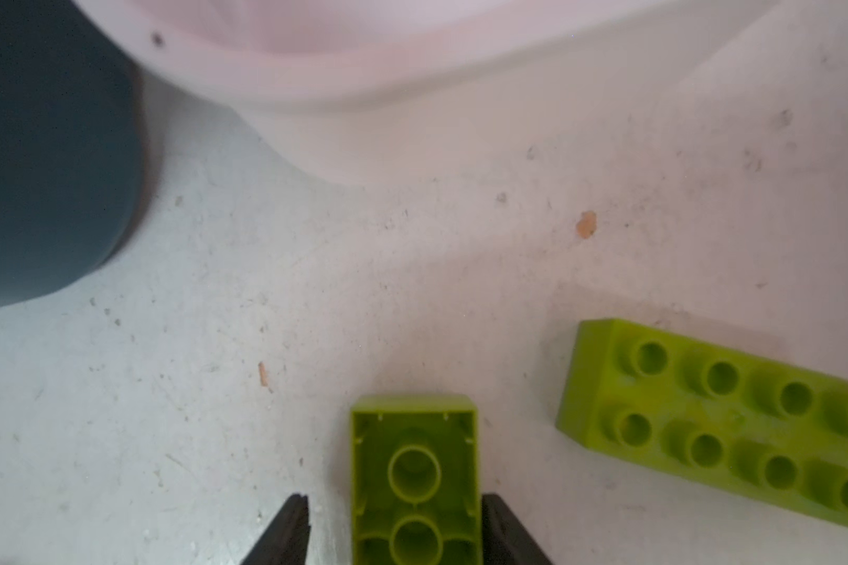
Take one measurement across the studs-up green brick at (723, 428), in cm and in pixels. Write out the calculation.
Actual span ≈ 3.1 cm
Opposite edges: (709, 484), (744, 353)
Apparent span = √((744 - 709)² + (484 - 353)²) = 136 px
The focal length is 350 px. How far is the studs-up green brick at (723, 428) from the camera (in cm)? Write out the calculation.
Distance from the camera = focal length · actual span / apparent span = 350 · 3.1 / 136 = 8.0 cm
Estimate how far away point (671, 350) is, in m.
0.09
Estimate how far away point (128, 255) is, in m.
0.12
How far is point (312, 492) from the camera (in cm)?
11.1
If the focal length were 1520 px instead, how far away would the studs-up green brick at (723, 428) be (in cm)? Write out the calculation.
Distance from the camera = focal length · actual span / apparent span = 1520 · 3.1 / 136 = 34.6 cm
